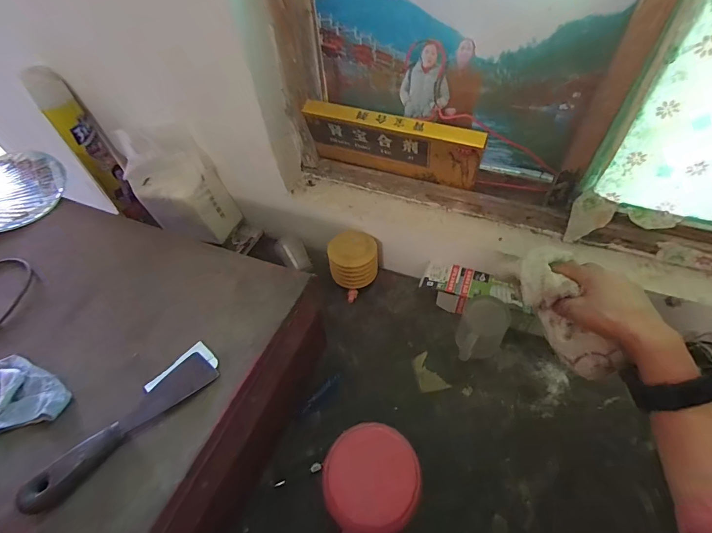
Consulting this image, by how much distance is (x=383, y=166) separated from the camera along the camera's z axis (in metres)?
0.67

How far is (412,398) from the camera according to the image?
0.61m

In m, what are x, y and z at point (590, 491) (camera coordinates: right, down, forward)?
(0.334, 0.321, 0.511)

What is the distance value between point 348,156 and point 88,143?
0.55 meters

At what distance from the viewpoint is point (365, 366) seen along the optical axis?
653mm

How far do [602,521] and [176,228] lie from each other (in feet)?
2.96

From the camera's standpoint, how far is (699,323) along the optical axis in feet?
1.93

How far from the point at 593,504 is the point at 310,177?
718mm

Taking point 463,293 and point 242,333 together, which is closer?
point 242,333

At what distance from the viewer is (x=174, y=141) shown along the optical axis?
0.69m

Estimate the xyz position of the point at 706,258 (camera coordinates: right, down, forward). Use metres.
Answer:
(0.549, -0.013, 0.559)

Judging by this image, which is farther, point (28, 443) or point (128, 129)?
point (128, 129)

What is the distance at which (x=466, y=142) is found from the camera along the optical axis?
1.772ft

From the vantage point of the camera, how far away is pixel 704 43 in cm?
39.4

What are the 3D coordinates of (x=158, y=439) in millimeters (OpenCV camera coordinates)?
(-199, 174, 373)

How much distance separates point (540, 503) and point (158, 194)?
84.7cm

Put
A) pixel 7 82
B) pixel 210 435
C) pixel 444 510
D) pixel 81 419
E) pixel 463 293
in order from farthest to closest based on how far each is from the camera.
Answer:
pixel 7 82 > pixel 463 293 > pixel 444 510 > pixel 81 419 > pixel 210 435

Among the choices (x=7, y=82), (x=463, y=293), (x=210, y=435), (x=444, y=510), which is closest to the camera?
(x=210, y=435)

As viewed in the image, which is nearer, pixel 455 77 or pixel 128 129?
pixel 455 77

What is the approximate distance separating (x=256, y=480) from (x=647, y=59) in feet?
2.39

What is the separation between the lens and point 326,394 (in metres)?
0.62

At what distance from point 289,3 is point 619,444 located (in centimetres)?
79.7

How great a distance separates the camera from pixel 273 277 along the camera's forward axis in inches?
19.59
